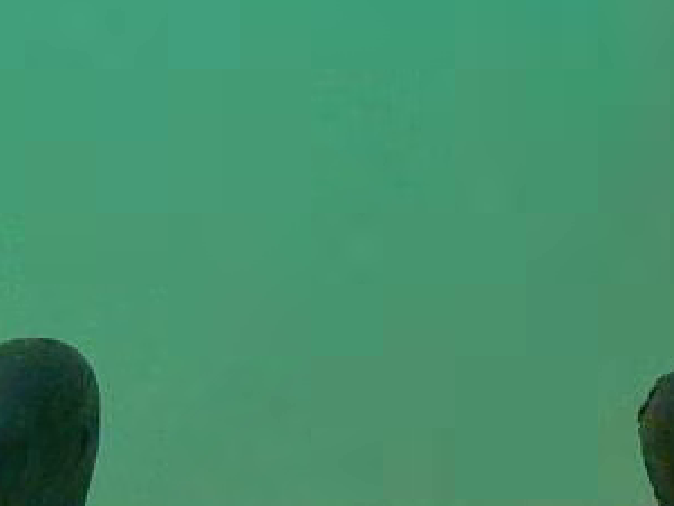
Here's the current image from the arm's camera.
From the viewpoint of this shot, is the spot at column 431, row 381 under 90 mm away? Answer yes or no. Answer: no
Range to the spot at column 269, row 498? Measure in millimetres. Digits only. Answer: 212
From this vantage point, how far off is the spot at column 594, row 195? Measure in millimetres. Digits only. Answer: 217
Depth estimate for the spot at column 272, row 435, please. Measure in millimetres. Digits only. Answer: 205
Please give distance of the spot at column 292, row 417 from the spot at column 269, row 498. Measure in millimetres. Digits only. Answer: 22
Depth of the spot at column 408, row 473 from the viewer? Measure in millimetres. Digits only. Answer: 227
